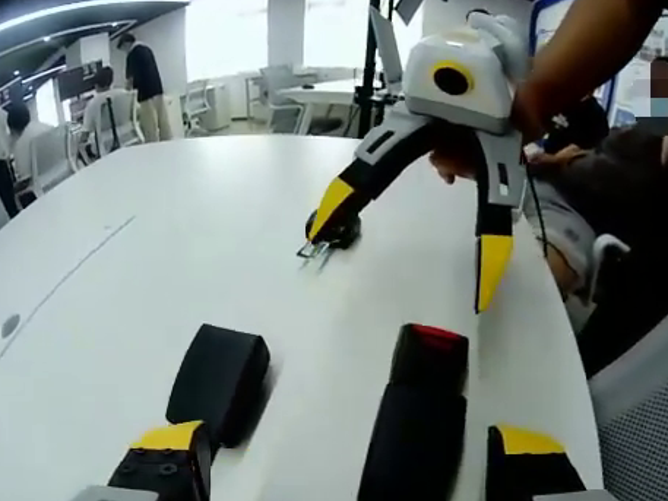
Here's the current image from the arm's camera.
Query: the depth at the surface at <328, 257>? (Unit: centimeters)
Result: Approx. 30.6 centimeters.
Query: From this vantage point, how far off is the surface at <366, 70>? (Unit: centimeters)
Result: Approx. 81.5 centimeters.
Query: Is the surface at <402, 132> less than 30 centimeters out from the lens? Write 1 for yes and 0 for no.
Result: 1
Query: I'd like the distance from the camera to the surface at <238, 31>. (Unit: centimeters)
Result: Approx. 370.9 centimeters.
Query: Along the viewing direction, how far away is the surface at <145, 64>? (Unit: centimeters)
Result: Approx. 226.7 centimeters.
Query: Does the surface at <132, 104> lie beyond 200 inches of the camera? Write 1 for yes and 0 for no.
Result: 0
